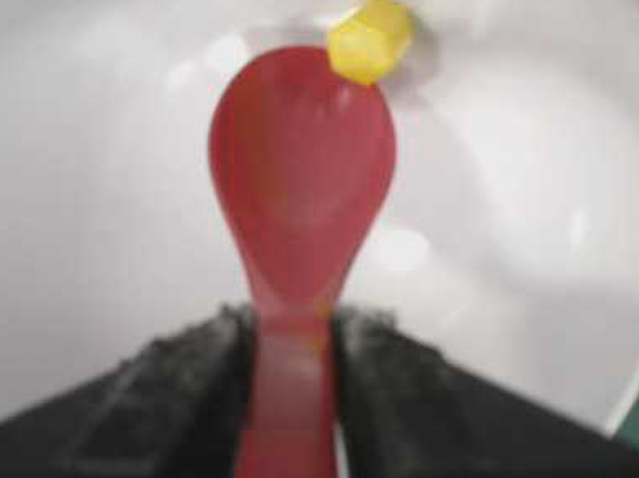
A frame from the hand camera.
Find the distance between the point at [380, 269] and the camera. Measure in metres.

0.237 m, roughly.

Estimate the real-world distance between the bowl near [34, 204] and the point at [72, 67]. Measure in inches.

Around 1.2 in, point to point.

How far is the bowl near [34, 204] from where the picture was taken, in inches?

It's 9.1 in away.

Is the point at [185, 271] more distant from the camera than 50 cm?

No

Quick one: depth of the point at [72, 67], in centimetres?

Around 22.9 cm.

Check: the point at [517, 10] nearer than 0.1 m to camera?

No

